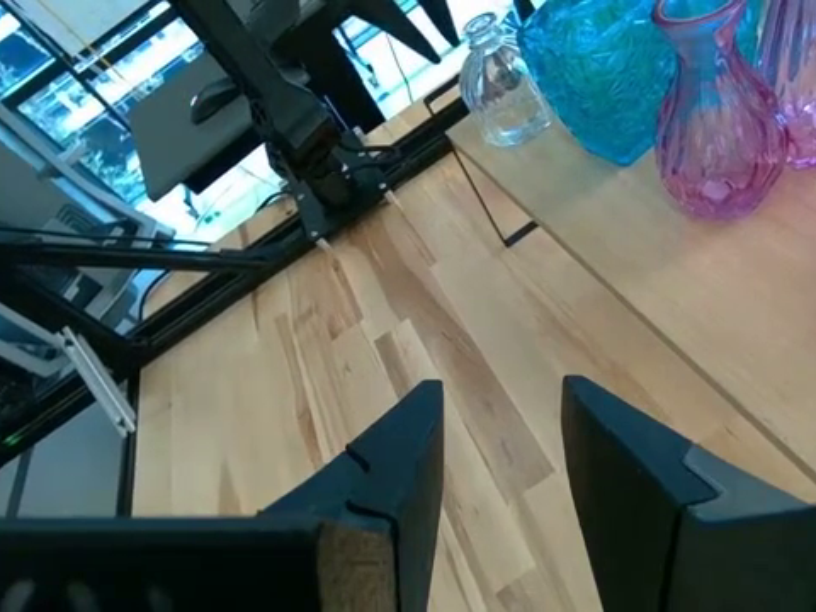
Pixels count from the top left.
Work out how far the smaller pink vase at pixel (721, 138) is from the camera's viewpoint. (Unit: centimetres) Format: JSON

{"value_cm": 25.1}

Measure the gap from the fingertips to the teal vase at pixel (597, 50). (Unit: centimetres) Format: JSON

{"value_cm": 24.7}

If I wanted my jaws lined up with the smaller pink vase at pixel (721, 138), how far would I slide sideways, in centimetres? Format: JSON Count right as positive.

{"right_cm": 11.3}

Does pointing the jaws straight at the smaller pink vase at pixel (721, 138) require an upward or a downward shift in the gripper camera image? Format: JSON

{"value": "up"}

